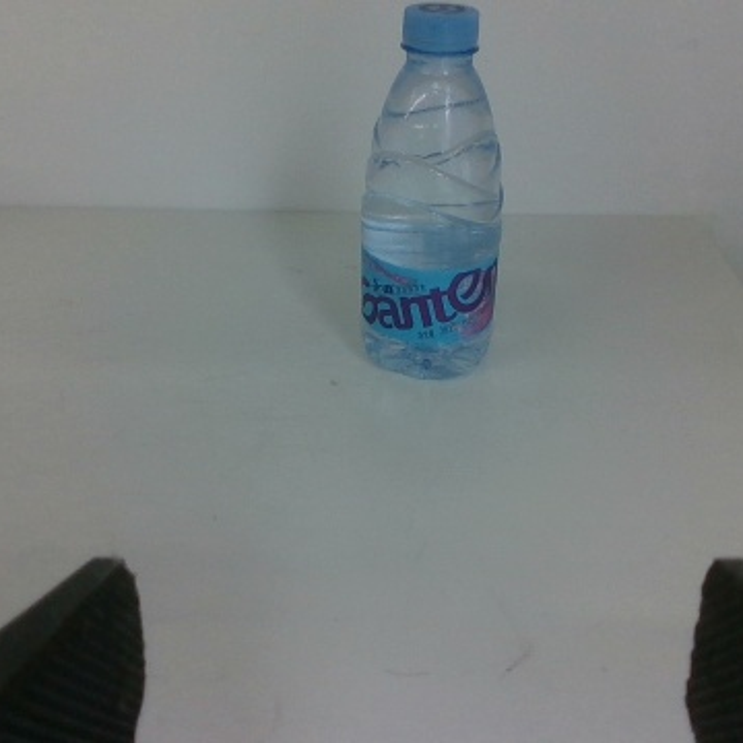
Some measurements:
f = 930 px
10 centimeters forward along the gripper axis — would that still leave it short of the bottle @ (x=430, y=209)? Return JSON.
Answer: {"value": true}
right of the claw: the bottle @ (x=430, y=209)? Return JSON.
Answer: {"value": true}
